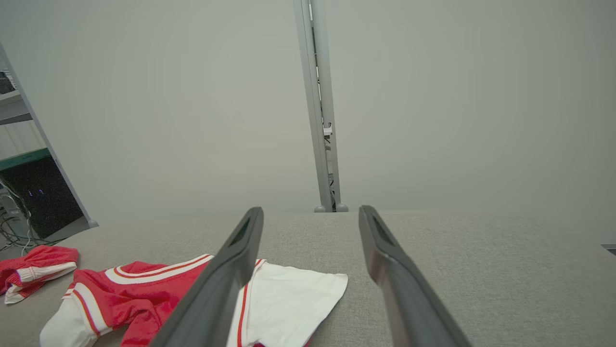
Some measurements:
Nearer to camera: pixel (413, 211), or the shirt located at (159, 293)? The shirt located at (159, 293).
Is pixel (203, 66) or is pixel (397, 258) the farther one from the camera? Pixel (203, 66).
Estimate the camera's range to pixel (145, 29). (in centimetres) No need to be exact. ~63 cm.
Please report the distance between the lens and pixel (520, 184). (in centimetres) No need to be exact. ~66 cm.
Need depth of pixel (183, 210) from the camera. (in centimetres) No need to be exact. ~86 cm.
